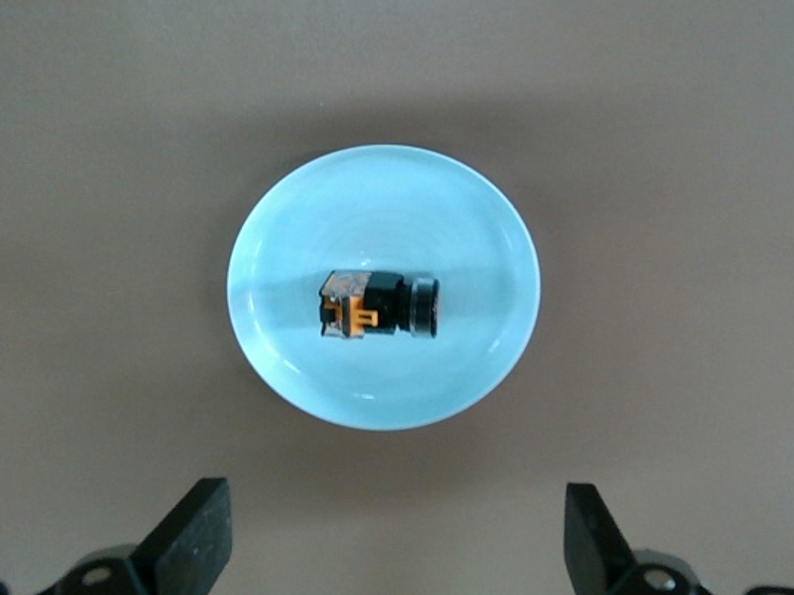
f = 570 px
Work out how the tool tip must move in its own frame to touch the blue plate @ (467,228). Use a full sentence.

You'd move 29 millimeters to the right, 75 millimeters up and 194 millimeters forward.

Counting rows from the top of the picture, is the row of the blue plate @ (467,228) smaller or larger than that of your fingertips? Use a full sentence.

The row number is smaller for the blue plate @ (467,228).

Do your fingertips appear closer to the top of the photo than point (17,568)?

Yes.

